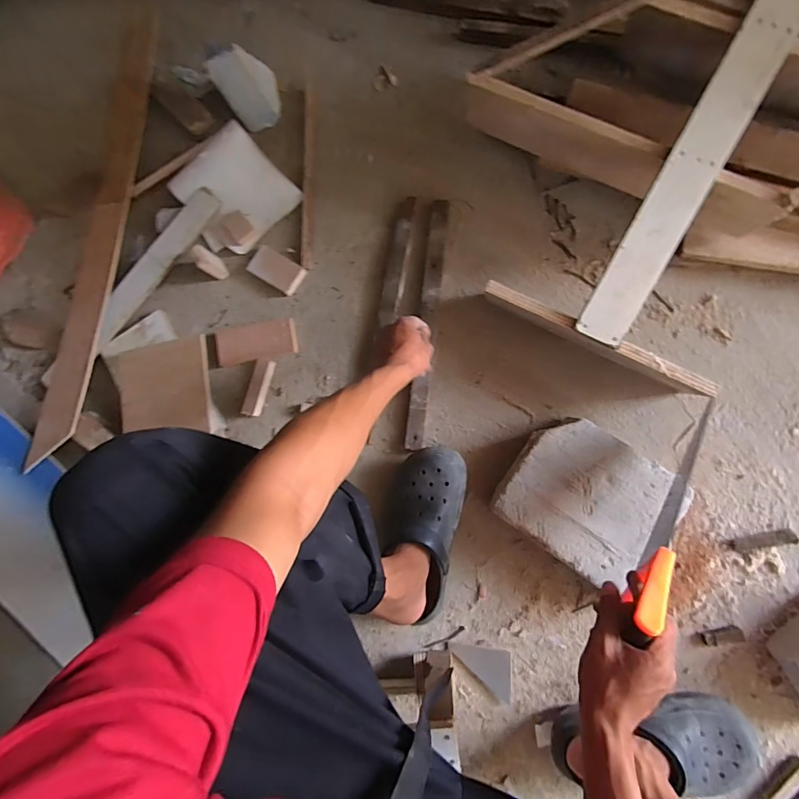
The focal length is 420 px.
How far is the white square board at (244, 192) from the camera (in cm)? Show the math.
Endpoints: (199, 152), (271, 228)
Physical span ≈ 19.4 cm
Span in the image = √((271 − 199)² + (228 − 152)²) = 105 px
Depth = focal length × physical span ÷ span in the image = 420 × 19.4 ÷ 105 = 77.6 cm
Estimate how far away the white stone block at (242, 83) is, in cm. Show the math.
Endpoints: (221, 50), (276, 124)
Physical span ≈ 16.7 cm
Span in the image = √((276 − 221)² + (124 − 50)²) = 92 px
Depth = focal length × physical span ÷ span in the image = 420 × 16.7 ÷ 92 = 76.2 cm
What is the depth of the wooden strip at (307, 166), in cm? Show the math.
Endpoints: (308, 85), (306, 269)
Physical span ≈ 34.2 cm
Span in the image = √((308 − 306)² + (269 − 85)²) = 184 px
Depth = focal length × physical span ÷ span in the image = 420 × 34.2 ÷ 184 = 78.1 cm
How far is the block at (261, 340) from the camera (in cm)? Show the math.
Endpoints: (215, 348), (296, 335)
Physical span ≈ 15.2 cm
Span in the image = √((296 − 215)² + (348 − 335)²) = 82 px
Depth = focal length × physical span ÷ span in the image = 420 × 15.2 ÷ 82 = 77.9 cm
